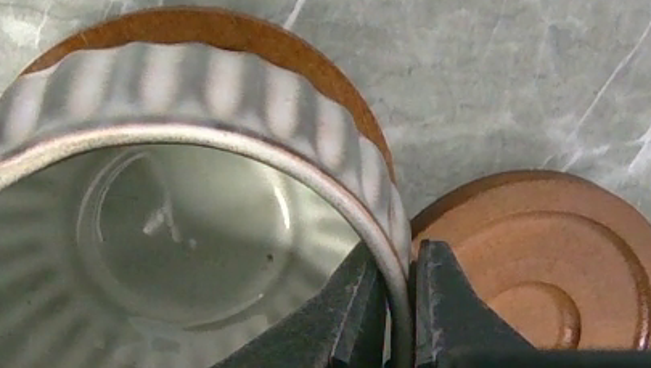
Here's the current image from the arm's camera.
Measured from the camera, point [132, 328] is 18.1 centimeters away.
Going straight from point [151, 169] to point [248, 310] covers 4.3 centimeters.
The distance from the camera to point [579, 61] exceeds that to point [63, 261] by 3.5 centimeters.
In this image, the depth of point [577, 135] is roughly 21.2 centimeters.
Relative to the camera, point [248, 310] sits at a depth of 18.6 centimeters.
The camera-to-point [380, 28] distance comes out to 19.6 centimeters.
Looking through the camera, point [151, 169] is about 17.9 centimeters away.
